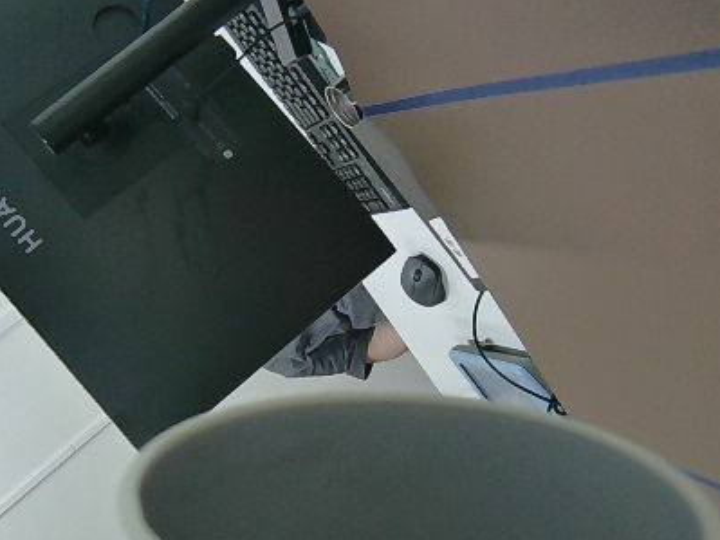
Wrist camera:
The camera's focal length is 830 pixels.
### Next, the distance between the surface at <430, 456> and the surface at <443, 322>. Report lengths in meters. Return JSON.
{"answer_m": 1.180}

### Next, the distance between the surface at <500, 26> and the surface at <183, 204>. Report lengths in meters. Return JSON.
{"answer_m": 0.376}

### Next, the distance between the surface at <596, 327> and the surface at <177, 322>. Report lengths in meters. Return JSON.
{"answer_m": 0.368}

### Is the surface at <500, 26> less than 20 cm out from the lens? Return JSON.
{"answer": false}

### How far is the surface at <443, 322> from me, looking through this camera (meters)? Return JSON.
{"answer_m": 1.326}

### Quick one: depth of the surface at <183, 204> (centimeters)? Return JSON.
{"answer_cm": 78.7}

